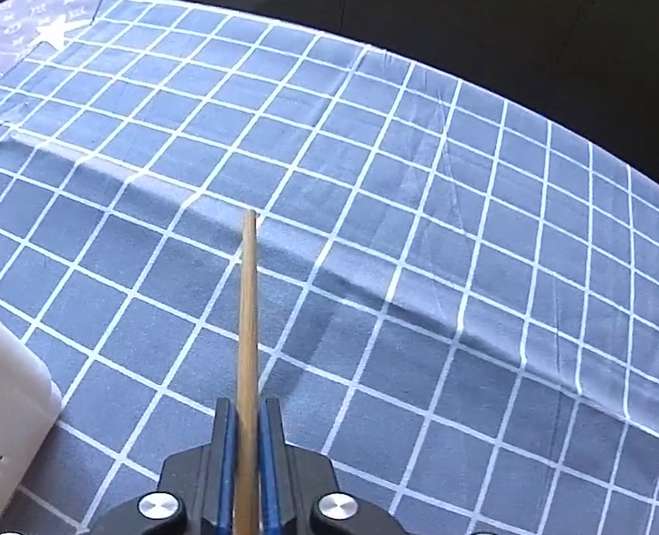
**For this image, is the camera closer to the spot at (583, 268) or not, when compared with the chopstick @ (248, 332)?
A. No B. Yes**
A

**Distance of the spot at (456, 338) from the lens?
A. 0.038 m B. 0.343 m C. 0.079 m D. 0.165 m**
D

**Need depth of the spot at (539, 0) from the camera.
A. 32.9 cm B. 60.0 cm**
B

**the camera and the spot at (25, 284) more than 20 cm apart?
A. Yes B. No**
B

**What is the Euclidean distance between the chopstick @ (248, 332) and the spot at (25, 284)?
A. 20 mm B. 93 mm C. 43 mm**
B

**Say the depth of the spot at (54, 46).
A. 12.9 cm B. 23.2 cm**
B

